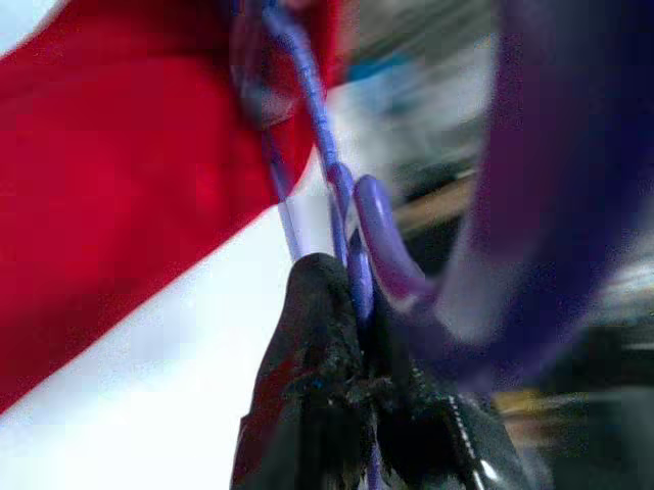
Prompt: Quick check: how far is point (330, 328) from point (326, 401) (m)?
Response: 0.013

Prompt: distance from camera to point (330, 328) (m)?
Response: 0.066

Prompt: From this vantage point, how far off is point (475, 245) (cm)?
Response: 6.2

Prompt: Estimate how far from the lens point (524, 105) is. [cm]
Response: 5.1

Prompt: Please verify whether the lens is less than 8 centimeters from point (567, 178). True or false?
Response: true

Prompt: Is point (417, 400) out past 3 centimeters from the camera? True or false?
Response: true

